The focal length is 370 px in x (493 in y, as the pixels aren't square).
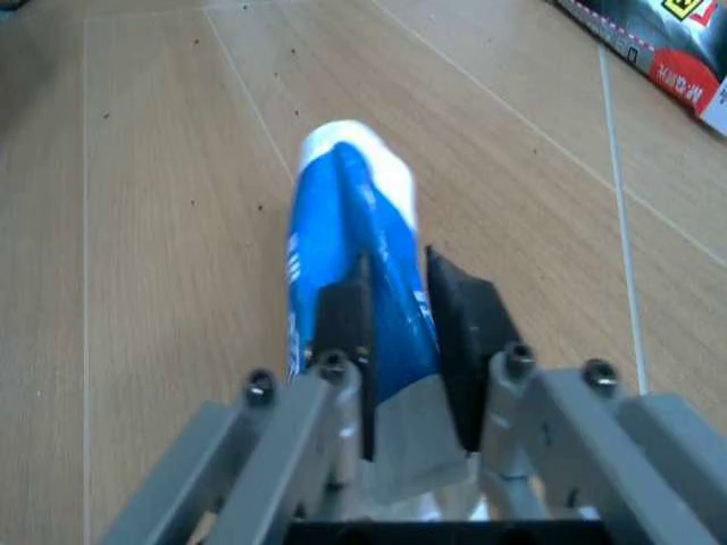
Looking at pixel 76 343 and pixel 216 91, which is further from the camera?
pixel 216 91

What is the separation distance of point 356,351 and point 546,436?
45mm

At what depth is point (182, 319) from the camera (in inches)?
8.52

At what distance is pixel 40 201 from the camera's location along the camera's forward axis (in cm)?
30.6

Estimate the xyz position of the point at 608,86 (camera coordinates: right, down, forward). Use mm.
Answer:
(165, -94, 241)

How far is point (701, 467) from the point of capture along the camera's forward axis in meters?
0.06

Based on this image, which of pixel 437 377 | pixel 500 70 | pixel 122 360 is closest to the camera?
pixel 437 377

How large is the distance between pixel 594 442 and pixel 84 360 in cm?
25.7

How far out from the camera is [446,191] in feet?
0.73

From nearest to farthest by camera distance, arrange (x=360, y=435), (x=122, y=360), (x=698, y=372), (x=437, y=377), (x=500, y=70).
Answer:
(x=360, y=435) → (x=437, y=377) → (x=698, y=372) → (x=122, y=360) → (x=500, y=70)

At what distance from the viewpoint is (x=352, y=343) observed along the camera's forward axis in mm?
96

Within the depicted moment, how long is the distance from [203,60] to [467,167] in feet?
0.95

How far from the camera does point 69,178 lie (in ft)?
1.03

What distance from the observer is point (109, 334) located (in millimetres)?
222

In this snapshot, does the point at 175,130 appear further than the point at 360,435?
Yes

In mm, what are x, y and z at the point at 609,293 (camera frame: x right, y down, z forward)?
(120, 7, 174)

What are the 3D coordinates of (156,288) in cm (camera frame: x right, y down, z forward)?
(-13.0, 0.7, 23.2)

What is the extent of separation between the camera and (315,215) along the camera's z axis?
148mm

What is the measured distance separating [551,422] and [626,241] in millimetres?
153

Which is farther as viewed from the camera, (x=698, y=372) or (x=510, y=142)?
(x=510, y=142)

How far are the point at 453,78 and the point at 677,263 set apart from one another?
0.557 feet

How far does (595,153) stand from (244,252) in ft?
0.72

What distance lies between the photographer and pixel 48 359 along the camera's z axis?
0.22 m
